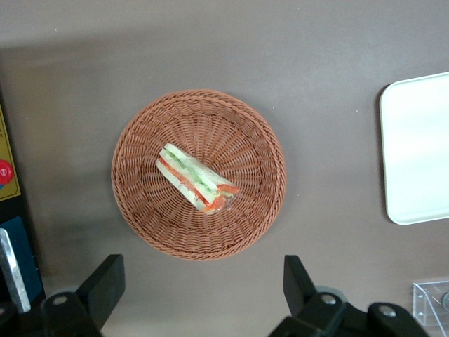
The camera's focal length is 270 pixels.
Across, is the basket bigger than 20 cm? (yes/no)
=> yes
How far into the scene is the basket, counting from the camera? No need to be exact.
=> 49 cm
